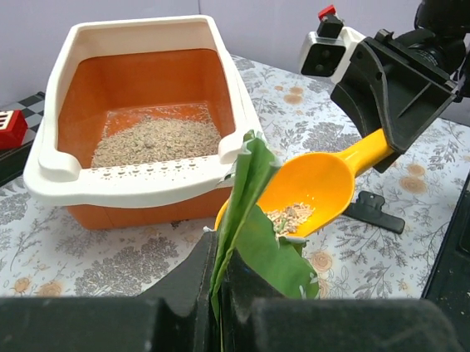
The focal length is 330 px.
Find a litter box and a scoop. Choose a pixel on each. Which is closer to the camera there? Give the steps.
Litter box: pixel (123, 72), depth ≈ 61.1 cm
Scoop: pixel (315, 178), depth ≈ 26.7 cm
Compare the depths: 26.7 < 61.1
Closer: scoop
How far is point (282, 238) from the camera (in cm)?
20.1
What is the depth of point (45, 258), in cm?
41.8
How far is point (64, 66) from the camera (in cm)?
45.6
